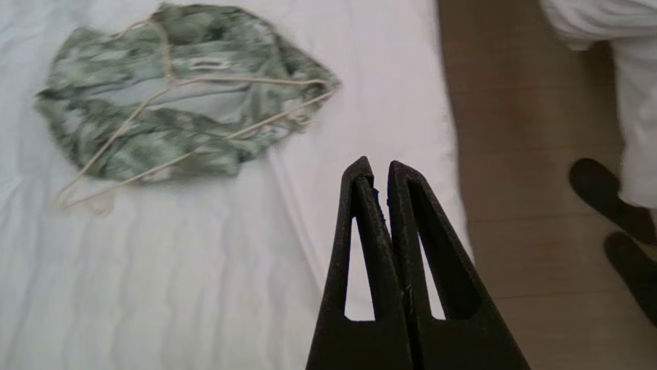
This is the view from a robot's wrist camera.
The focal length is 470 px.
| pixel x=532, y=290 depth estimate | 1.123 m. |
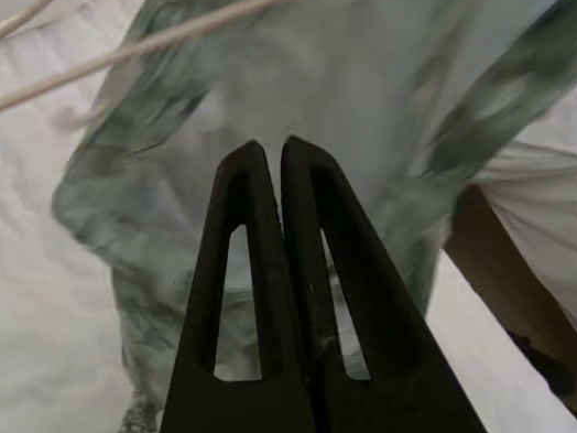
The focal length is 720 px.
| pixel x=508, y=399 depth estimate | 0.788 m. |
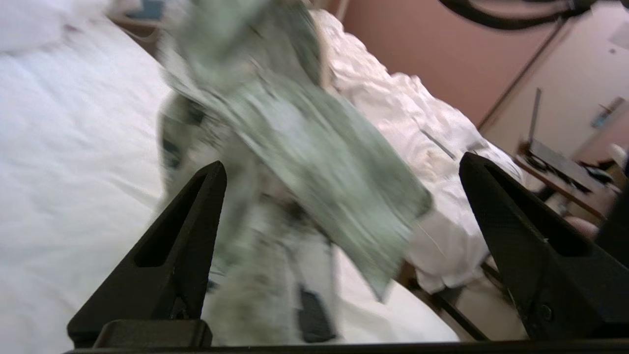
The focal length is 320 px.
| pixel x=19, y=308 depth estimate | 0.326 m. |
